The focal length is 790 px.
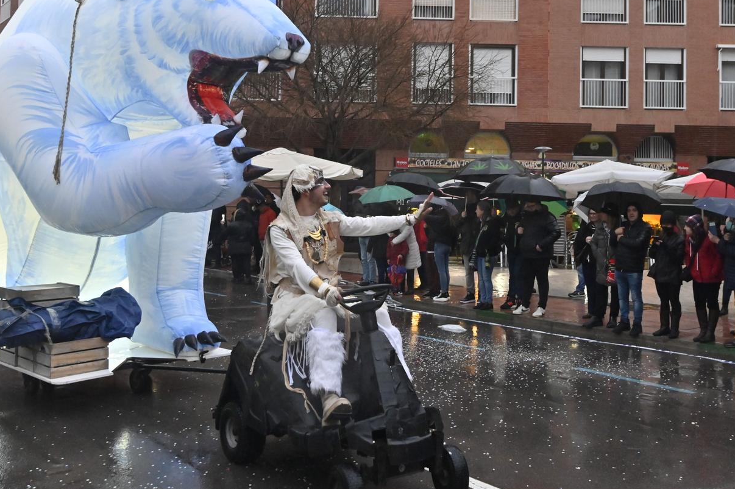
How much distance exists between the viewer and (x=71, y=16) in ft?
21.3

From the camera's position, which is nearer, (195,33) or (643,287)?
(195,33)

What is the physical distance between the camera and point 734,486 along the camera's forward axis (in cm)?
485

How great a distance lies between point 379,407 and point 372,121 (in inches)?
759

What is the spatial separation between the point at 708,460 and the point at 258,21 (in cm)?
440

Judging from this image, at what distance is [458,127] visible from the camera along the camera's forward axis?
2466 centimetres

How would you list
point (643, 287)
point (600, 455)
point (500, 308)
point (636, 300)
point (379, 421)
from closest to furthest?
point (379, 421) → point (600, 455) → point (636, 300) → point (500, 308) → point (643, 287)

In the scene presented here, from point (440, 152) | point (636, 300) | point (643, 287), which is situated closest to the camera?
point (636, 300)

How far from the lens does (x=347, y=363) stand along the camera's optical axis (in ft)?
14.7

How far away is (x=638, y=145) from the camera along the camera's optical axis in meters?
26.6

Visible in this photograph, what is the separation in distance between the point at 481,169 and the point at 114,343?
8.12m

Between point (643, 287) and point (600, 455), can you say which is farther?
point (643, 287)

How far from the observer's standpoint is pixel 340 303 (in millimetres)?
4328

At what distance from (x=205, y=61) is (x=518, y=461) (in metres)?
3.65

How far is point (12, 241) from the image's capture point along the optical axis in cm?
700

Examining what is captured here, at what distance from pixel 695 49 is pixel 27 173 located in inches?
993

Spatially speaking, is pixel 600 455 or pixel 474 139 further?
pixel 474 139

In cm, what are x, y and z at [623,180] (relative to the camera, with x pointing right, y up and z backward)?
(494, 124, -1509)

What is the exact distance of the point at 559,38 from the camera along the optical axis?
2610 cm

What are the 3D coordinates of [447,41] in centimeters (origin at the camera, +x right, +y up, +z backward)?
(257, 649, -2480)

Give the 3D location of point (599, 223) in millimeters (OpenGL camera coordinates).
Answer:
(3326, 301, -11272)

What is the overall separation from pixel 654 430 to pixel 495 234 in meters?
6.15

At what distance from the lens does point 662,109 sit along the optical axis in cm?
2629
